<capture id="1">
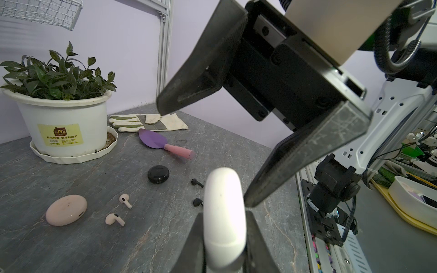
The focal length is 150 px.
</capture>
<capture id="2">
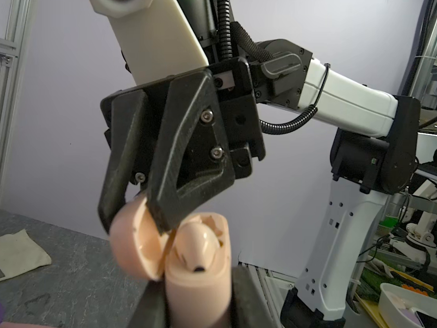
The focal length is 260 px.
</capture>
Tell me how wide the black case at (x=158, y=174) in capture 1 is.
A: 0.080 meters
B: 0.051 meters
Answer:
B: 0.051 meters
